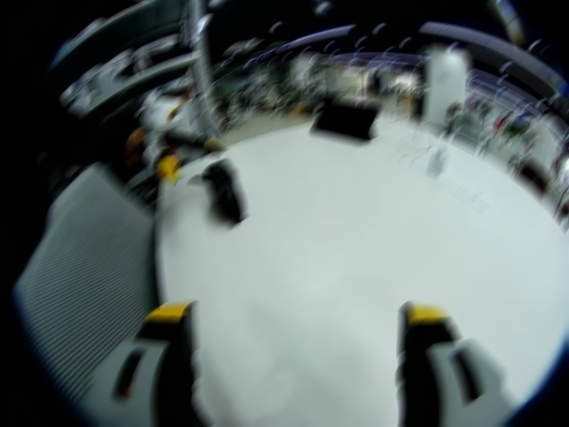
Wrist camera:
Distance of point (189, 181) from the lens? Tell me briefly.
1.5 ft.
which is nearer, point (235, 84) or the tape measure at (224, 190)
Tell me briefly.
Going with the tape measure at (224, 190).
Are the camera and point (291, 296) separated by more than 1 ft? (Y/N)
N.
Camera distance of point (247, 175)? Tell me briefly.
Looks like 1.4 ft.
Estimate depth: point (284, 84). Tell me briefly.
Point (284, 84) sits about 15.2 ft away.
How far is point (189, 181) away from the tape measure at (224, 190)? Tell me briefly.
It comes to 0.9 ft.
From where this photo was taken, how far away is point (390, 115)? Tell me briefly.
It's roughly 12.8 ft from the lens.
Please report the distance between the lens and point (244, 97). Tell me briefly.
It's roughly 14.8 ft from the lens.
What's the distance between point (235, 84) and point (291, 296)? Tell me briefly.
Just about 20.6 ft.
